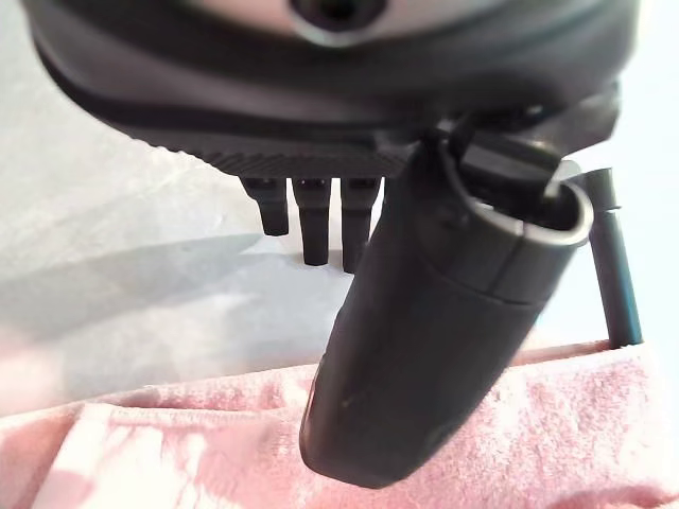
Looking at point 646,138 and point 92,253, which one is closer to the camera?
point 92,253

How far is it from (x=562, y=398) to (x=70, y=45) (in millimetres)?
198

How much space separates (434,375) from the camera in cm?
6.4

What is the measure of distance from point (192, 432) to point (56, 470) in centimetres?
5.3

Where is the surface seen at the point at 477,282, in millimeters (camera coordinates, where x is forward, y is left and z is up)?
(52, -22, -3)

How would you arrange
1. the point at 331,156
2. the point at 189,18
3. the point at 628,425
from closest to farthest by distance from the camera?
the point at 189,18 → the point at 331,156 → the point at 628,425

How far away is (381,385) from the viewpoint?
0.228 feet

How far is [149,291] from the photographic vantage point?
188 mm

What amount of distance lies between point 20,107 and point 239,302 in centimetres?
17.3

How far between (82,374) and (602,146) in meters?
0.35

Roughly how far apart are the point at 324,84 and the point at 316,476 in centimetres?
15.8

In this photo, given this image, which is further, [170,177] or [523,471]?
[170,177]

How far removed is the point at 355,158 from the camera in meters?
0.06

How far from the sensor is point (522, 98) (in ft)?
0.15

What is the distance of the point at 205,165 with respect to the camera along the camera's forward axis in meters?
0.20

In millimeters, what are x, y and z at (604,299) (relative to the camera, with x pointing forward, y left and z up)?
(161, -132, -17)

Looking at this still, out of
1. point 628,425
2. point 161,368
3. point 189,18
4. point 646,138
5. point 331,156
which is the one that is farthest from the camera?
point 646,138

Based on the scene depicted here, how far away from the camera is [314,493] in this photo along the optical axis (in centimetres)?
14.5

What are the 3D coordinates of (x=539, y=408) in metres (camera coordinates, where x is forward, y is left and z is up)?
(0.147, -0.091, -0.065)

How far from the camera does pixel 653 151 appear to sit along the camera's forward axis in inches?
8.55

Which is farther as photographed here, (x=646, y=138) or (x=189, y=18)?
(x=646, y=138)

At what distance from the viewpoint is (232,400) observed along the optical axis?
148 mm

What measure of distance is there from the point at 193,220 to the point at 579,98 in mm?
191
